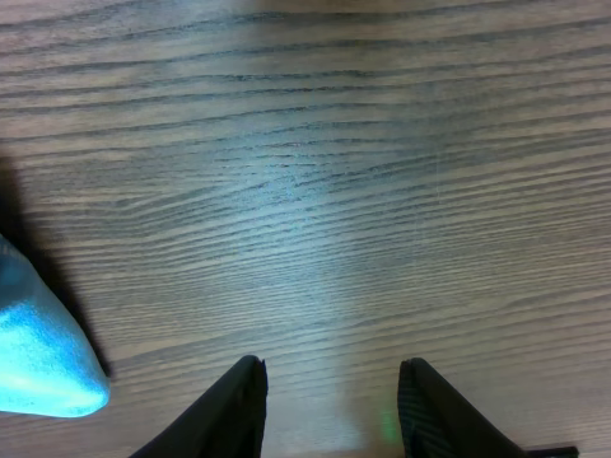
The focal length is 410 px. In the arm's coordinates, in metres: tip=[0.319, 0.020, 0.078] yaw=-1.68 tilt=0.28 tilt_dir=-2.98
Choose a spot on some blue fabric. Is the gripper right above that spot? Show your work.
Blue fabric: pixel (10, 354)
Going straight down, the gripper lands at: (315, 176)
Error right in the image ≈ -0.137 m
Error up in the image ≈ -0.070 m
Image right, in the arm's axes = (cos(yaw), sin(yaw)) = (cos(-1.68), sin(-1.68)) = (-0.109, -0.994)
Image up, in the arm's axes = (-sin(yaw), cos(yaw)) = (0.994, -0.109)
Move = error right · image right + error up · image up = -0.137 · (-0.109, -0.994) + (-0.070) · (0.994, -0.109) = (-0.055, 0.144) m
New position = tip + move = (0.319, 0.020) + (-0.055, 0.144) = (0.264, 0.164) m
Distance to move = √((-0.055)² + 0.144²) = 0.154 m
Lined up (within 0.02 m)? 0.154 ≥ 0.02, so no
